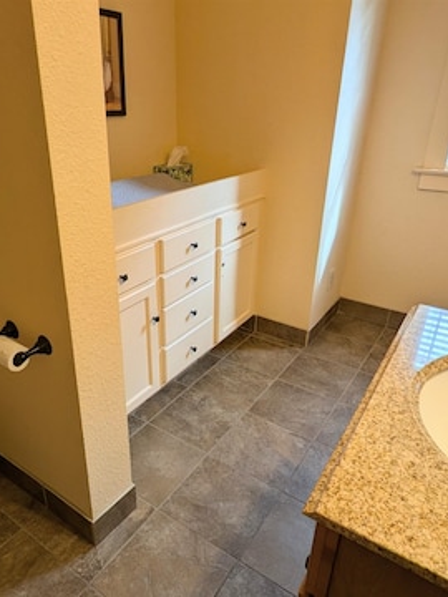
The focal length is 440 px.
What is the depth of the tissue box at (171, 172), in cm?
237.9
